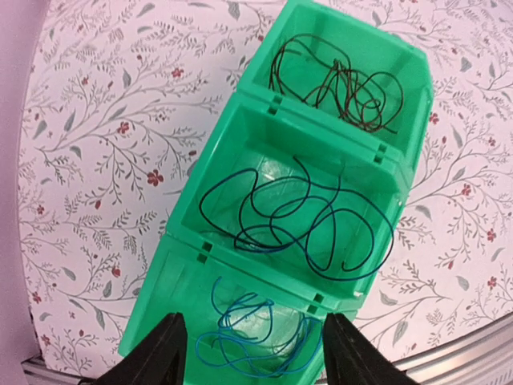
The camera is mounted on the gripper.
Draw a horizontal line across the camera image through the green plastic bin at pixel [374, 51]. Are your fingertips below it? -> Yes
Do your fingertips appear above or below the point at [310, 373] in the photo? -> Above
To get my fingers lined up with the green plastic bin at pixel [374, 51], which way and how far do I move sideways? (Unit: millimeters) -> Right 117mm
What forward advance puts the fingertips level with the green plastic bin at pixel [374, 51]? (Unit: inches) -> ~7.9in
